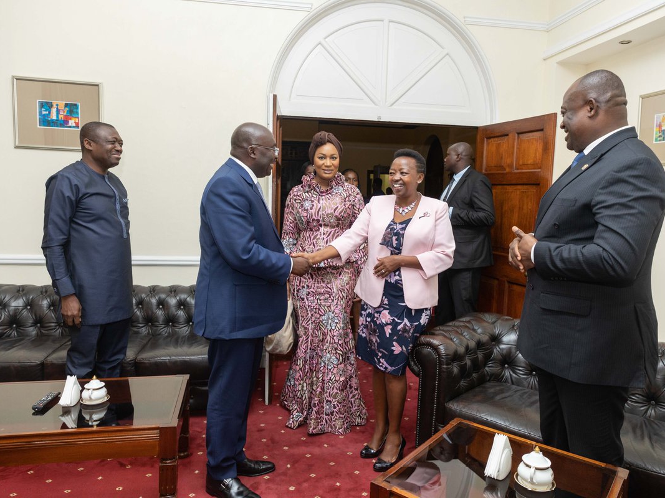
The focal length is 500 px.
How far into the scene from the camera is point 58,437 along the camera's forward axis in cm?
204

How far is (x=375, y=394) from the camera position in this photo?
281 centimetres

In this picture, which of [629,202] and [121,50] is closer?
[629,202]

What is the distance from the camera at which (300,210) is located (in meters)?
3.20

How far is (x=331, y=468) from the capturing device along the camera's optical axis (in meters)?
2.70

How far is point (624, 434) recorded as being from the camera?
223 centimetres

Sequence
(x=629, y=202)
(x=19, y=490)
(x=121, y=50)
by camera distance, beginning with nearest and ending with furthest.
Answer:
(x=629, y=202), (x=19, y=490), (x=121, y=50)

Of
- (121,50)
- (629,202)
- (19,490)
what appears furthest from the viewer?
(121,50)

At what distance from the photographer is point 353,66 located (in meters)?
4.64

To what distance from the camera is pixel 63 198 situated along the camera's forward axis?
2.69m

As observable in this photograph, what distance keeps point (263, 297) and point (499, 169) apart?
3.15 metres

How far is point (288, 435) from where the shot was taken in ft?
10.2

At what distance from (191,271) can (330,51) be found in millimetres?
2344

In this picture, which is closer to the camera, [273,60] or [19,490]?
[19,490]

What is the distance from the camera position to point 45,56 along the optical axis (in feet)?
13.4

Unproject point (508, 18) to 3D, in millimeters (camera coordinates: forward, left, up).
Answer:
(4755, -1691, 2206)

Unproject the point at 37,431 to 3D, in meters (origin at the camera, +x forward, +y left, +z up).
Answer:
(2.05, 1.19, -0.74)

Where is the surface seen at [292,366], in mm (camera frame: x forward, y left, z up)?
(3452, 273, -807)

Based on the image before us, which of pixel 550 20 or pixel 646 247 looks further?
pixel 550 20

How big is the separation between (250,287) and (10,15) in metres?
3.46

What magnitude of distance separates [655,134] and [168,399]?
13.0ft

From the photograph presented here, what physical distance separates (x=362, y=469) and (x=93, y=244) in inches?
74.9

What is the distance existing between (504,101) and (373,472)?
371cm
